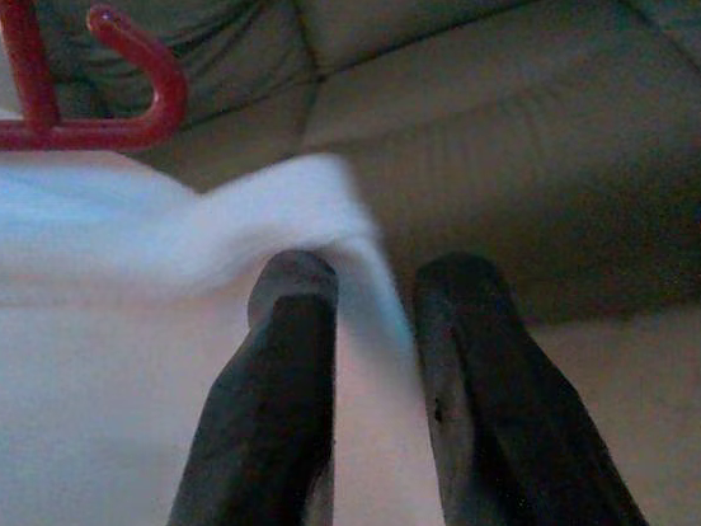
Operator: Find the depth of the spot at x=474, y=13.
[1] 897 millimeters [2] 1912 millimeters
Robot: 1
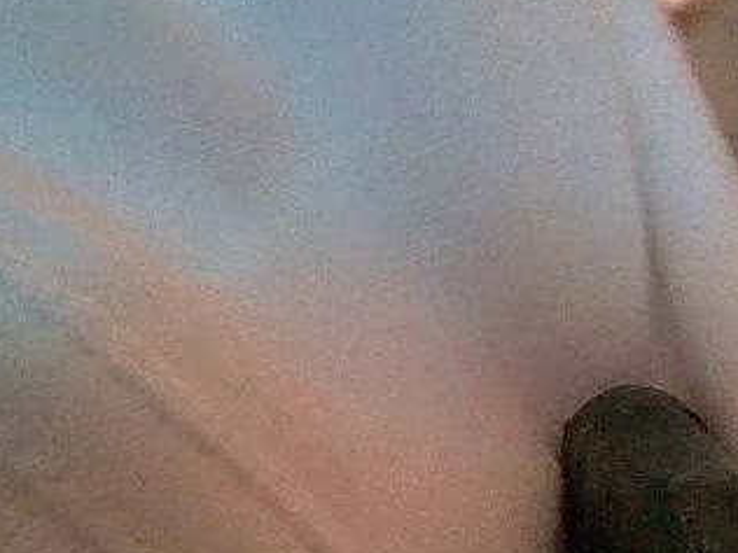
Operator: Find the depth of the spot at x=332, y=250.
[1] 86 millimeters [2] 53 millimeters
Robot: 1
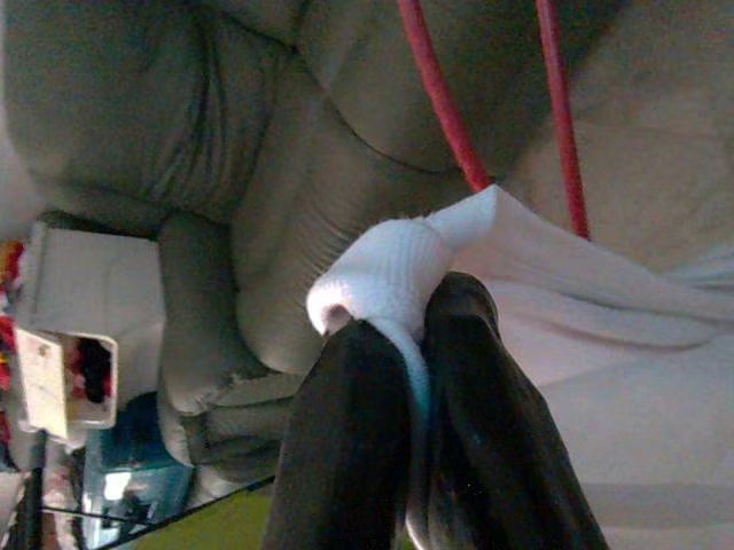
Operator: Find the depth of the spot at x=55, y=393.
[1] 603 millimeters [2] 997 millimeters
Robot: 2
